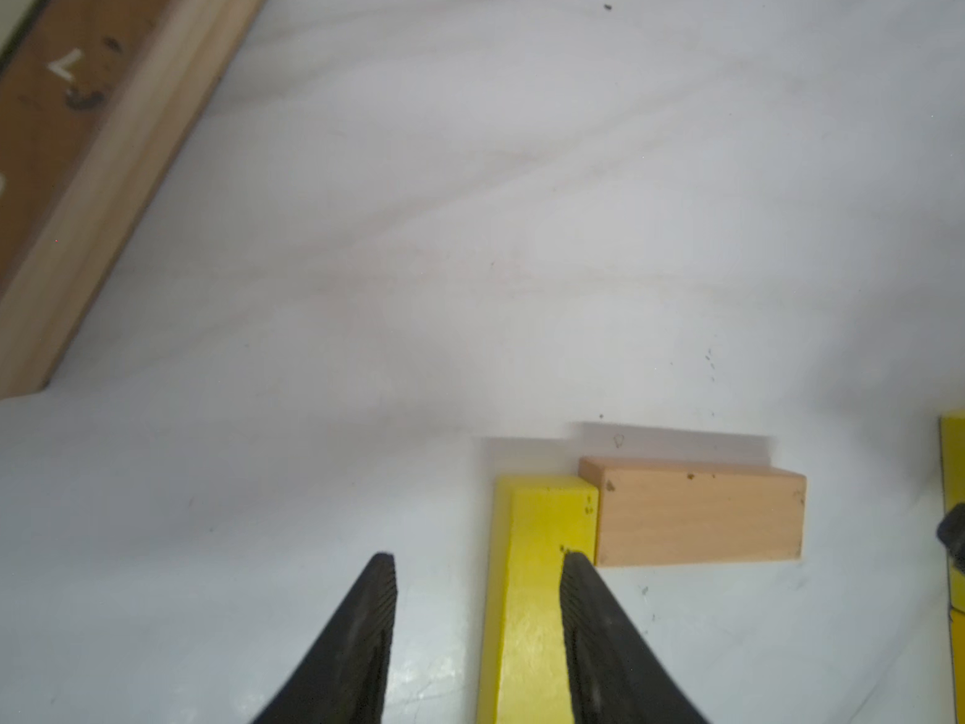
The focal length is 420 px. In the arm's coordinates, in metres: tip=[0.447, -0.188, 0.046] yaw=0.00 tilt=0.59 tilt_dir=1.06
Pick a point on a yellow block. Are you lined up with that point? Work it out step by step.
Yellow block: at (534, 598)
Where the gripper would land: (446, 524)
Gap right in the picture: about 0.022 m
Gap up in the picture: about -0.017 m
Picture right, in the arm's axes = (cos(yaw), sin(yaw)) = (cos(0.00), sin(0.00)) = (1.000, 0.000)
Picture up, in the arm's axes = (-sin(yaw), cos(yaw)) = (0.000, 1.000)
Move = gap right * picture right + gap up * picture up = 0.022 * (1.000, 0.000) + (-0.017) * (0.000, 1.000) = (0.022, -0.017) m
Target = tip + move = (0.447, -0.188) + (0.022, -0.017) = (0.469, -0.205) m
Length of the move = sqrt(0.022^2 + (-0.017)^2) = 0.028 m
Lined up (within 0.02 m)? 0.028 >= 0.02, so no
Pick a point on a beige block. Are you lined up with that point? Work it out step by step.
Beige block: at (697, 515)
Where the gripper would land: (446, 524)
Gap right in the picture: about 0.081 m
Gap up in the picture: about -0.002 m
Picture right, in the arm's axes = (cos(yaw), sin(yaw)) = (cos(0.00), sin(0.00)) = (1.000, 0.000)
Picture up, in the arm's axes = (-sin(yaw), cos(yaw)) = (0.000, 1.000)
Move = gap right * picture right + gap up * picture up = 0.081 * (1.000, 0.000) + (-0.002) * (0.000, 1.000) = (0.081, -0.002) m
Target = tip + move = (0.447, -0.188) + (0.081, -0.002) = (0.528, -0.190) m
Length of the move = sqrt(0.081^2 + (-0.002)^2) = 0.081 m
Lined up (within 0.02 m)? 0.081 >= 0.02, so no
